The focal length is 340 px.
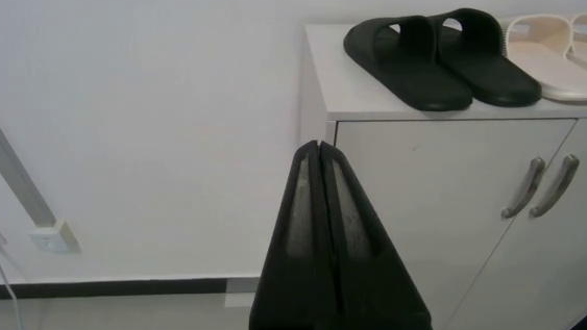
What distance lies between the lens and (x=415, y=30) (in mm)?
329

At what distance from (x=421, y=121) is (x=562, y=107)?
12.5cm

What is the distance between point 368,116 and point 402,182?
8.4cm

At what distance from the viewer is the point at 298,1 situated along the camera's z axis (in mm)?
438

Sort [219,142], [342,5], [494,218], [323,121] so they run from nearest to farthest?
[323,121] → [494,218] → [342,5] → [219,142]

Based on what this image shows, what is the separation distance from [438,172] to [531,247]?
19.8 centimetres

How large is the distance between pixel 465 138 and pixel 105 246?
68.8 cm

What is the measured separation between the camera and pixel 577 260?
428 mm

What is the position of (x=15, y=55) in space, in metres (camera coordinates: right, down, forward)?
(-0.373, -0.147, 0.446)

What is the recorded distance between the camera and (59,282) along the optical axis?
74.0cm

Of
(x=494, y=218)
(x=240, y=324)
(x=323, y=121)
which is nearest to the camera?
(x=323, y=121)

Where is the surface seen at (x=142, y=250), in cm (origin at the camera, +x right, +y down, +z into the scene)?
(-31.6, 17.8, 70.0)

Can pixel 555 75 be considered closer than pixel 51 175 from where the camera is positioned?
Yes

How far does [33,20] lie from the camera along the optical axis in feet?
1.391

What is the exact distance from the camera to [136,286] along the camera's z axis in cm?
75.9

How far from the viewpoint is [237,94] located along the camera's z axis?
0.503 m

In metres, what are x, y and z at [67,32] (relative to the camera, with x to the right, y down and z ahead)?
(-0.295, -0.172, 0.435)

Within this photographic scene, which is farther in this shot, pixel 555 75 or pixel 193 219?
pixel 193 219

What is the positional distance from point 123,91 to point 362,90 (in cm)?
36.5

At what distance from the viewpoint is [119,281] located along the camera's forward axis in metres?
0.747

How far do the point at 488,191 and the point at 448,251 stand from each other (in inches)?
3.74

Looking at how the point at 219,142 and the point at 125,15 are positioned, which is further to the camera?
the point at 219,142

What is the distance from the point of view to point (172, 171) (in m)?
0.578
